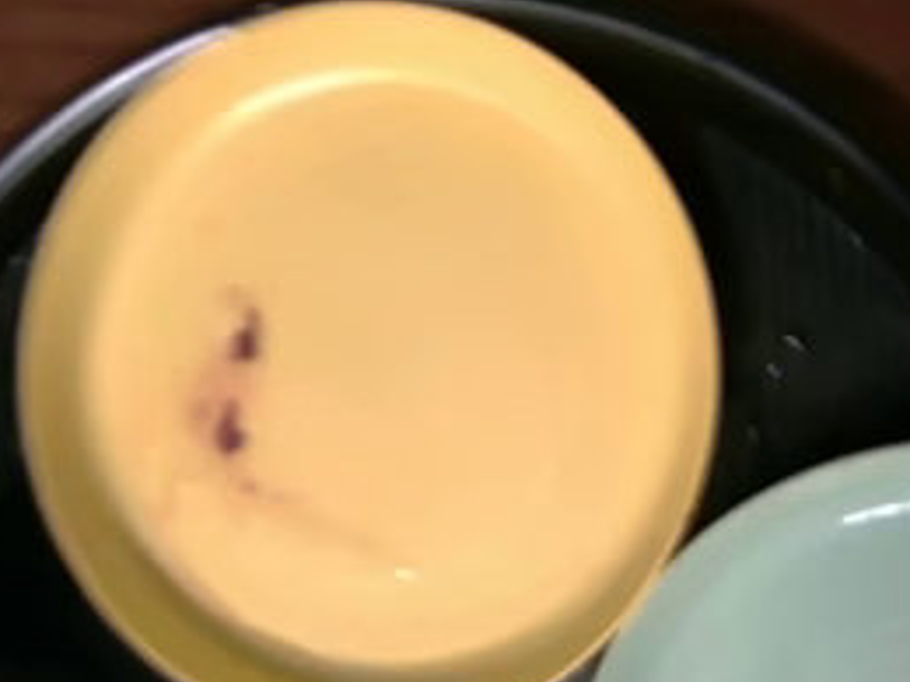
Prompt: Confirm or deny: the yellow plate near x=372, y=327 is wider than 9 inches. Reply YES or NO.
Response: NO.

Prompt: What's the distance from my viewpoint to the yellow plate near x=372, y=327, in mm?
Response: Close to 306 millimeters.

